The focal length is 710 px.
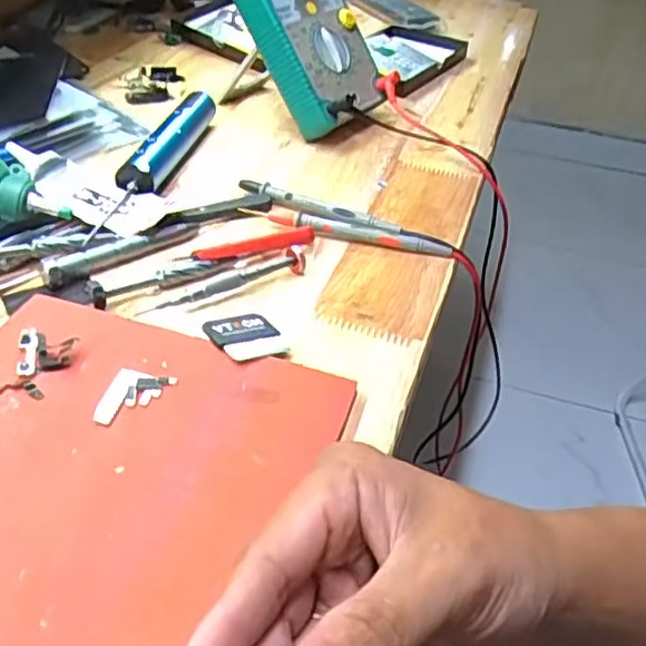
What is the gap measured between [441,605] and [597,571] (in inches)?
3.40

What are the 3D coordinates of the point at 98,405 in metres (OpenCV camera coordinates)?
(-0.107, 0.040, 0.340)

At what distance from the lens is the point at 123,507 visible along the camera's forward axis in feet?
0.989

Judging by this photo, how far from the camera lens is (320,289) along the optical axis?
457mm

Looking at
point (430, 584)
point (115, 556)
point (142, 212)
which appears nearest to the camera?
point (430, 584)

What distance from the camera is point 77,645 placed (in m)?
0.253

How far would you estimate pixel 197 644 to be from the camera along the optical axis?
7.70 inches

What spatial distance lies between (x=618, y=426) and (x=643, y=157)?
1229 millimetres

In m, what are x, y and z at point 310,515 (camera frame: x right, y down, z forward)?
(-0.004, 0.059, 0.220)

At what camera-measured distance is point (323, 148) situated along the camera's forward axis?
0.612 m

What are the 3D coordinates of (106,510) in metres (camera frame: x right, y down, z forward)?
(-0.090, 0.078, 0.298)

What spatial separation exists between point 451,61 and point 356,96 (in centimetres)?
21.7

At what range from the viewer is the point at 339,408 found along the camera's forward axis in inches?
14.01

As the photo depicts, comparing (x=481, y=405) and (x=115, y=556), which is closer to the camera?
(x=115, y=556)

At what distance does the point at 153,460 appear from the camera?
0.323 metres

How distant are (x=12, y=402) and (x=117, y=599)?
0.396 ft

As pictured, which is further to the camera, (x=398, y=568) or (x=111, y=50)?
(x=111, y=50)

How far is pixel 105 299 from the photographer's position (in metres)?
0.406

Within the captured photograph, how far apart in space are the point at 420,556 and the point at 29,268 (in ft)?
1.029

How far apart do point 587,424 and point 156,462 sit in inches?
49.00

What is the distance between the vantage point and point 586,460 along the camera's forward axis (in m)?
1.382

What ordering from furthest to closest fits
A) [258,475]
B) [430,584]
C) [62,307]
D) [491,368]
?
1. [491,368]
2. [62,307]
3. [258,475]
4. [430,584]

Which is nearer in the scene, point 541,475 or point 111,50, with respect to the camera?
point 111,50
